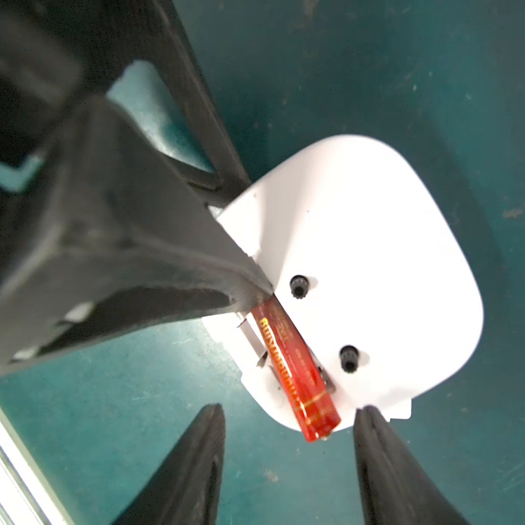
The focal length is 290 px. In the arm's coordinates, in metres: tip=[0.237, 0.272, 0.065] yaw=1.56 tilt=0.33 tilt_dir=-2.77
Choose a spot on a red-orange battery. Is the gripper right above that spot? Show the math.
Red-orange battery: pixel (294, 368)
Where the gripper would land: (296, 402)
Gap right in the image ≈ -0.001 m
Gap up in the image ≈ 0.010 m
Image right, in the arm's axes = (cos(yaw), sin(yaw)) = (cos(1.56), sin(1.56)) = (0.011, 1.000)
Image up, in the arm's axes = (-sin(yaw), cos(yaw)) = (-1.000, 0.011)
Move = gap right * image right + gap up * image up = -0.001 * (0.011, 1.000) + 0.010 * (-1.000, 0.011) = (-0.010, -0.001) m
New position = tip + move = (0.237, 0.272) + (-0.010, -0.001) = (0.227, 0.271) m
Length of the move = sqrt((-0.010)^2 + (-0.001)^2) = 0.010 m
Lined up (within 0.02 m)? 0.010 < 0.02, so yes
